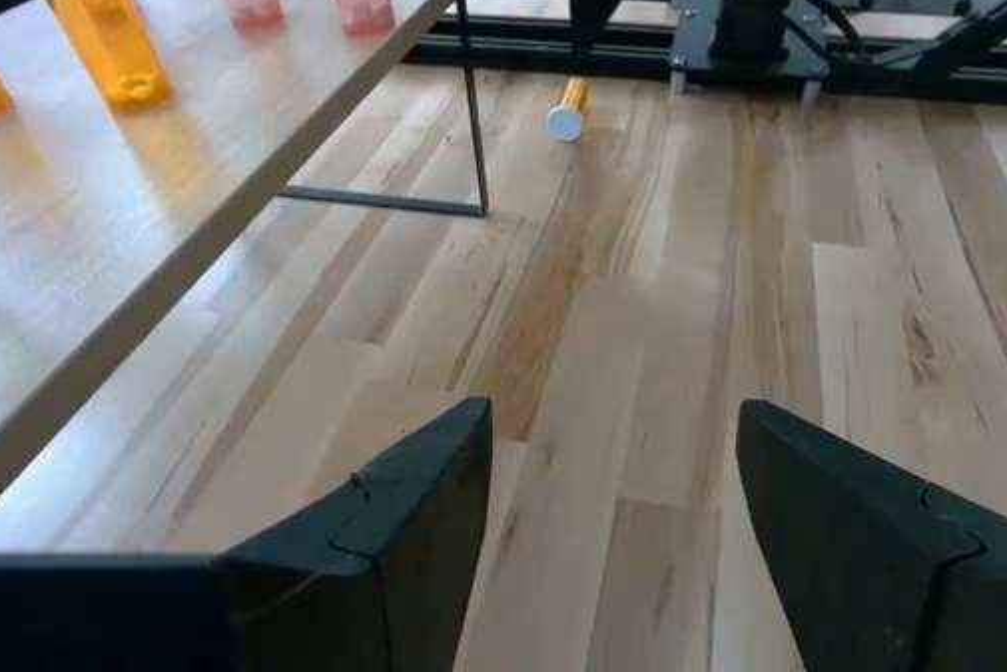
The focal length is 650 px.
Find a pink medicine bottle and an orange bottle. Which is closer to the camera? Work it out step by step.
Pink medicine bottle: pixel (361, 6), depth ≈ 25.9 cm
Orange bottle: pixel (128, 56), depth ≈ 22.2 cm
Depths: 22.2 < 25.9
Closer: orange bottle
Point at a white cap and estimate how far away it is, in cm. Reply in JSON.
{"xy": [567, 120], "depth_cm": 47.3}
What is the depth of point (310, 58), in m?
0.25
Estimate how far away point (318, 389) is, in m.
0.32
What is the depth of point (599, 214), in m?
0.42
